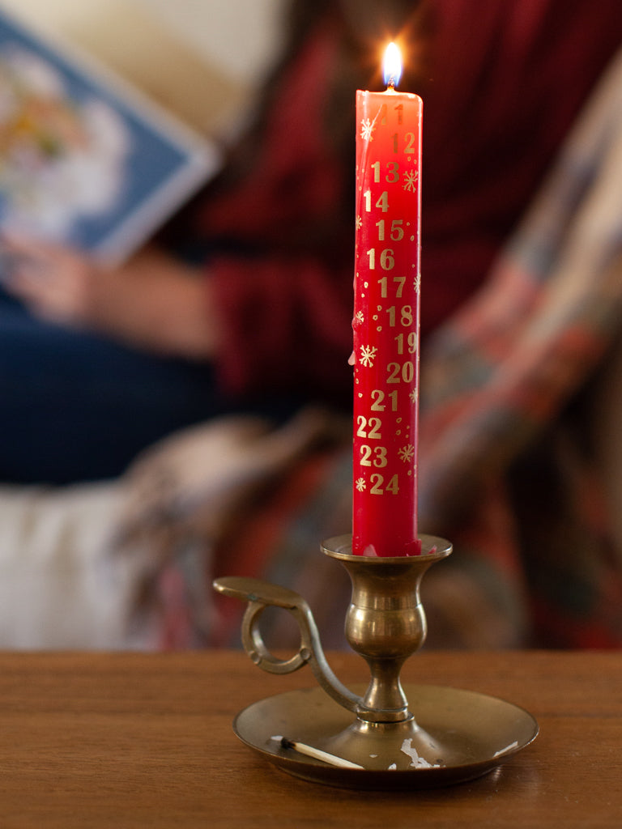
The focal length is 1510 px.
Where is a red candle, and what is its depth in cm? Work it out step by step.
Location: (385, 317)
Opposite edges: (385, 554), (389, 48)
Size in pixels = sqrt((389 - 385)**2 + (554 - 48)**2) = 506 px
Physical size ~ 16.6 cm
Distance = focal length * physical size / size in pixels = 1510 * 16.6 / 506 = 49.5 cm
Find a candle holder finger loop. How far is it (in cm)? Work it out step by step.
Location: (305, 627)
Opposite edges: (229, 576), (356, 711)
Size in pixels = sqrt((356 - 229)**2 + (711 - 576)**2) = 185 px
Physical size ~ 6.3 cm
Distance = focal length * physical size / size in pixels = 1510 * 6.3 / 185 = 51.4 cm
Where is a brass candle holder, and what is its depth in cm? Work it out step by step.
Location: (383, 707)
Opposite edges: (216, 580), (485, 771)
Size in pixels = sqrt((485 - 216)**2 + (771 - 580)**2) = 330 px
Physical size ~ 11.2 cm
Distance = focal length * physical size / size in pixels = 1510 * 11.2 / 330 = 51.2 cm
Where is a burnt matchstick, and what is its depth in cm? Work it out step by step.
Location: (317, 754)
Opposite edges: (272, 737), (364, 767)
Size in pixels = sqrt((364 - 272)**2 + (767 - 737)**2) = 97 px
Physical size ~ 3.2 cm
Distance = focal length * physical size / size in pixels = 1510 * 3.2 / 97 = 49.8 cm
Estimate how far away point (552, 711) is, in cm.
58.1
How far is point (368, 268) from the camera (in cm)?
49.2
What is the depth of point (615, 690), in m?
0.60
